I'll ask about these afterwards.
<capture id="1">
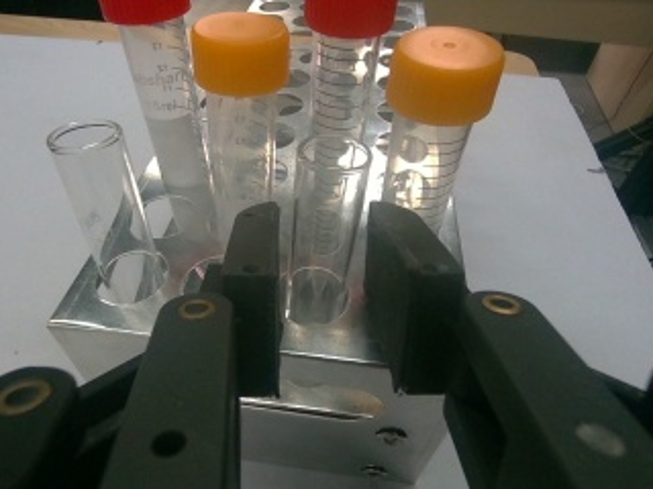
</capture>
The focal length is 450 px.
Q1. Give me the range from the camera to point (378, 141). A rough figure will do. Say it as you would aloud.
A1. Sixteen centimetres.

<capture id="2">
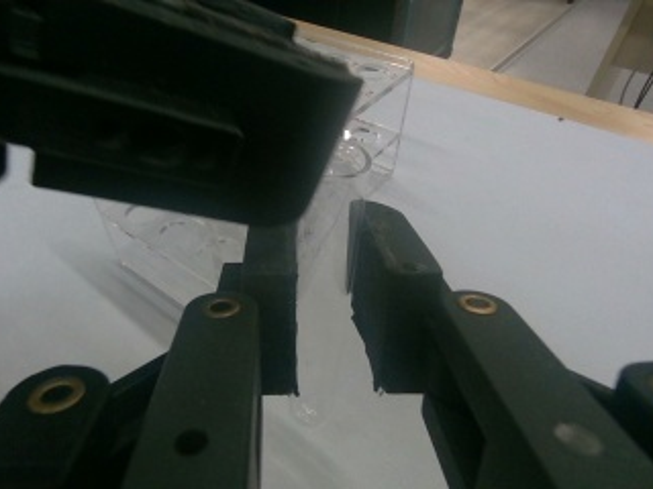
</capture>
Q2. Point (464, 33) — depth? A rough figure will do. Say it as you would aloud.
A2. Two hundred thirty-four centimetres.

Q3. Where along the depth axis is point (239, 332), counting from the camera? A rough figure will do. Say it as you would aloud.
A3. Six centimetres.

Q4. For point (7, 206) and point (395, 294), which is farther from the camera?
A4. Point (7, 206).

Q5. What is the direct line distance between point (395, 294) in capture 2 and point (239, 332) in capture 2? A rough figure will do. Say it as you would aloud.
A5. Three centimetres.

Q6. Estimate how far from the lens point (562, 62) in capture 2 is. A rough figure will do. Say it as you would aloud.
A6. Two hundred fifteen centimetres.

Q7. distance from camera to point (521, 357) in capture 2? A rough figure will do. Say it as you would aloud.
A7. Six centimetres.

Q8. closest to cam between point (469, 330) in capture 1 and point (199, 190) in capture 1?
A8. Point (469, 330) in capture 1.

